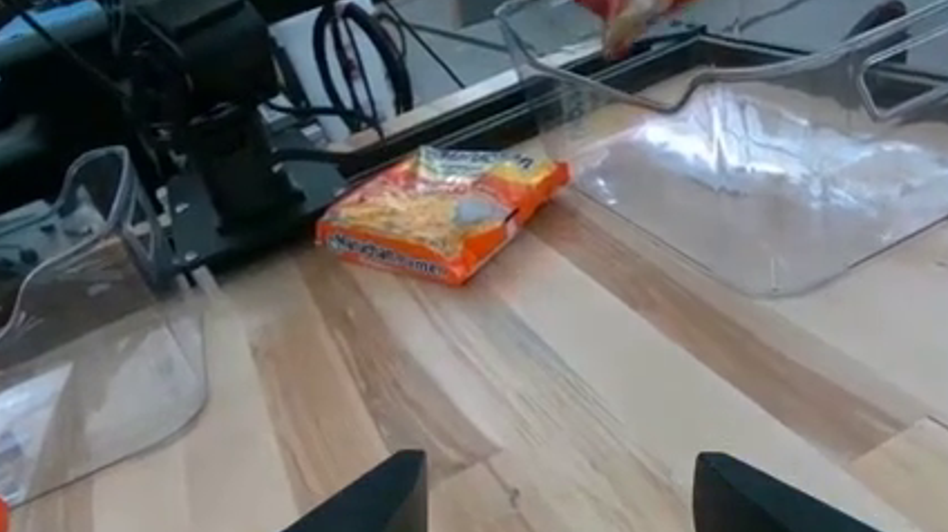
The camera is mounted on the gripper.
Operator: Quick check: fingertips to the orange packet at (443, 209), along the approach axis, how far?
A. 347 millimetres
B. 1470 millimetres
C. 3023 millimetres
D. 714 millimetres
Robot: A
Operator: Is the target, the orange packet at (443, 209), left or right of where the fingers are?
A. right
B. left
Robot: B
